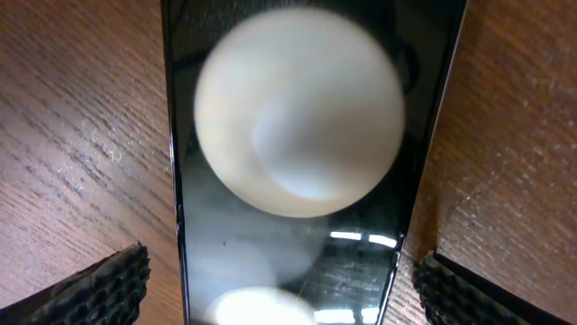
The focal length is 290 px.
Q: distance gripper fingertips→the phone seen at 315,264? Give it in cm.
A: 1.0 cm
